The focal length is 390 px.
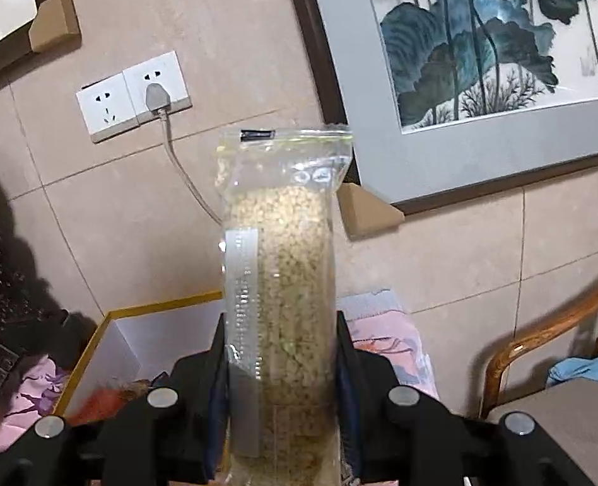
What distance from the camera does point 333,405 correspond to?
10.0 cm

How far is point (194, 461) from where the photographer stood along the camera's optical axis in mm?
64

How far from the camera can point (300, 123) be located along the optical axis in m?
0.529

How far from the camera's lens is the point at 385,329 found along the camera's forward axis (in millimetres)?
555

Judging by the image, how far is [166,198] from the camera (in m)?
0.569

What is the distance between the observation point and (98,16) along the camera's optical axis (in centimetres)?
43.7

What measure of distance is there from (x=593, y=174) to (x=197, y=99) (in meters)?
0.713

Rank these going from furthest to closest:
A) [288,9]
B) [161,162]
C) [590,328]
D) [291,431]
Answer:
[590,328], [161,162], [288,9], [291,431]

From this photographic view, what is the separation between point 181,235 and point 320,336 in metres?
0.535

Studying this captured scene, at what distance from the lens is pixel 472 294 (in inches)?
26.58

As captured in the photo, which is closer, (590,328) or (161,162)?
(161,162)

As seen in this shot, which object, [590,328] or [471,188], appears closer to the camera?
[471,188]

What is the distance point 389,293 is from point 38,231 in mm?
630

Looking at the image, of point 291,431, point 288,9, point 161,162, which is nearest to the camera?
point 291,431

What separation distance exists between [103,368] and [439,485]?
548 millimetres

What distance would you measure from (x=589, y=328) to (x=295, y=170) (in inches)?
39.51

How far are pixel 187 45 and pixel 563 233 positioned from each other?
0.734 meters

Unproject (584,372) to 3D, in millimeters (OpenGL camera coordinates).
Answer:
(583, -271, -602)

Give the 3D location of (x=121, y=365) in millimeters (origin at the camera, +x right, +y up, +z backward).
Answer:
(-273, -194, -537)

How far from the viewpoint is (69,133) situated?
513 millimetres

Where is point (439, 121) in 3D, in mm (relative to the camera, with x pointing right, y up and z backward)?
(201, 169, -506)

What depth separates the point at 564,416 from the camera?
542 mm

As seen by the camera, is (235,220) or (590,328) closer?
(235,220)
